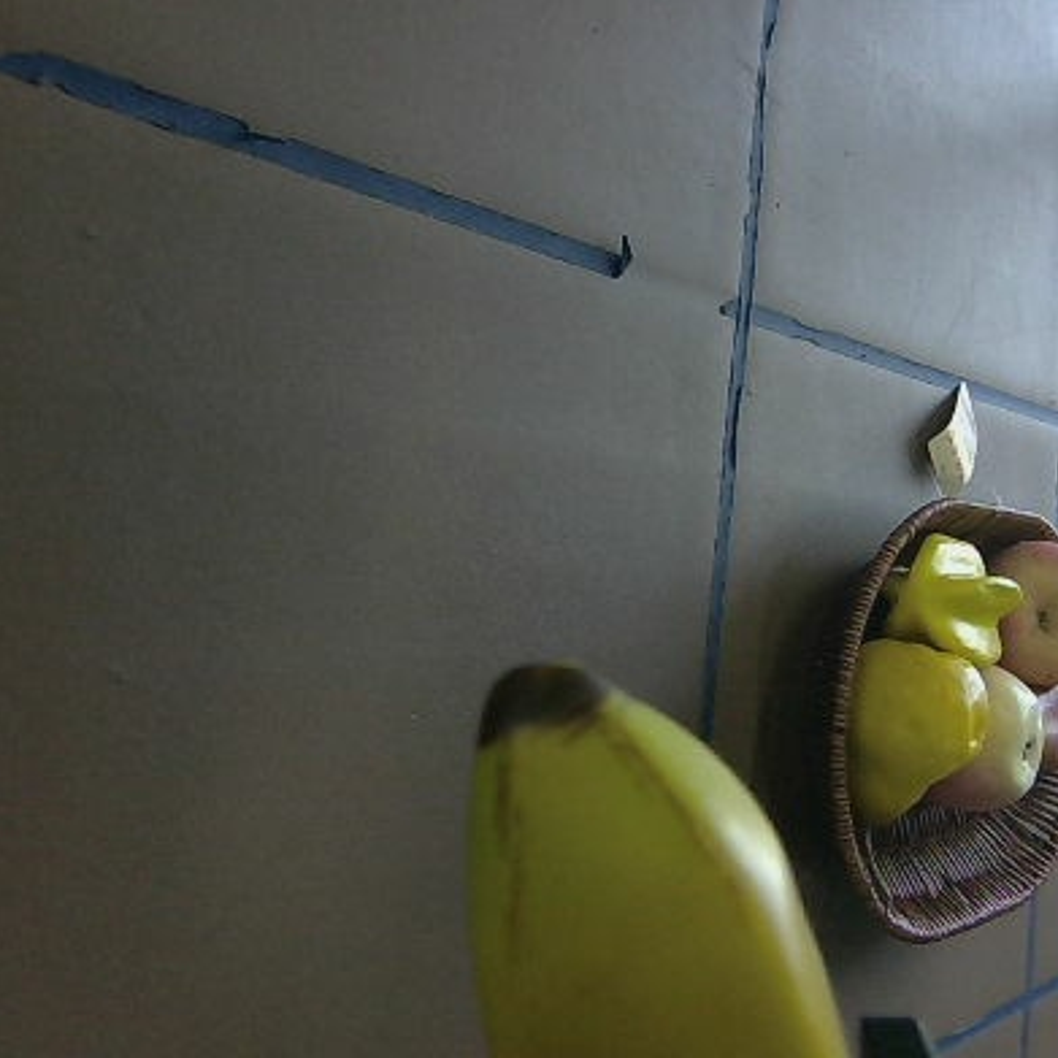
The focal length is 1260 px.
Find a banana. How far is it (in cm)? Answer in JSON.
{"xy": [642, 929], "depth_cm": 17.3}
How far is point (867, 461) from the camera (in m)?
0.68
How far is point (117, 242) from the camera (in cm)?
35.7
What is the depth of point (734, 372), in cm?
58.5
